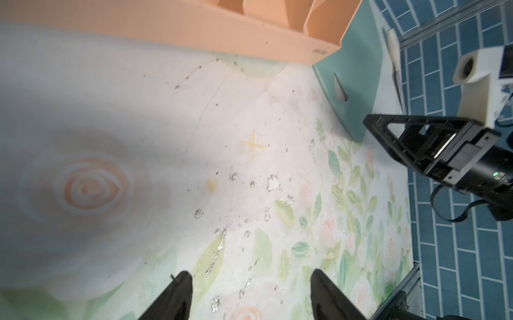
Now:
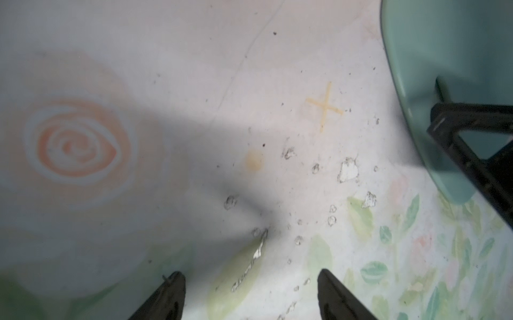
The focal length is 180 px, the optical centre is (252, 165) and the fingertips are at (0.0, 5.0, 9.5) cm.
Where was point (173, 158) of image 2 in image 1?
[158, 188]
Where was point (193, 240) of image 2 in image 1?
[175, 243]
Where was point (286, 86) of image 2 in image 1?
[227, 135]
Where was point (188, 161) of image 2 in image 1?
[168, 189]
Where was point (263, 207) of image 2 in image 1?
[220, 214]
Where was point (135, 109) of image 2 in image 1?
[131, 159]
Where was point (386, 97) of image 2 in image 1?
[289, 134]
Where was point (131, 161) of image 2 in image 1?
[129, 194]
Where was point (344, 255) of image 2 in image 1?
[278, 240]
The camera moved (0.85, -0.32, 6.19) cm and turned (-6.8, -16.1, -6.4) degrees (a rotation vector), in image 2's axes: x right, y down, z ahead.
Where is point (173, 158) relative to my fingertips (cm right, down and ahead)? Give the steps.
Match in image 1: (158, 188)
Lens distortion: small
Corrected for the turn = (158, 188) rotated by (6.8, 16.1, 6.4) degrees = (215, 158)
Shift in x = 215 - 173 = 42 px
Pixels from centre = 215 - 252 = -37 px
Depth = (focal length · move right - pixels from centre · move ahead) / shift = (180 · 0.85 - (-37) · 6.19) / 42 = (153 - (-229.03)) / 42 = 382.03 / 42 = 9.1 cm
Right of the camera = (x - centre x) · depth / focal length = (173 - 252) · 9.1 / 180 = -4.0 cm
Down from the camera = (y - centre y) · depth / focal length = (158 - 165) · 9.1 / 180 = -0.4 cm
Offset = (right, down, depth) - fingertips = (-4.0, -0.4, 9.1) - (0.0, 5.0, 9.5) = (-4.0, -5.4, -0.4) cm
Between the fingers? no
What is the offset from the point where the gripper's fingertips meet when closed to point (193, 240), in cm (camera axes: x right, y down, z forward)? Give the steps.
Match in image 1: (175, 243)
Lens distortion: small
Corrected for the turn = (175, 243) rotated by (6.8, 16.1, 6.4) degrees = (225, 209)
Shift in x = 225 - 193 = 32 px
Pixels from centre = 225 - 252 = -27 px
Depth = (focal length · move right - pixels from centre · move ahead) / shift = (180 · 0.85 - (-27) · 6.19) / 32 = (153 - (-167.13)) / 32 = 320.13 / 32 = 10.0 cm
Right of the camera ≈ -3.3 cm
Down from the camera ≈ 3.9 cm
Offset = (right, down, depth) - fingertips = (-3.3, 3.9, 10.0) - (0.0, 5.0, 9.5) = (-3.3, -1.1, 0.5) cm
Between the fingers? maybe
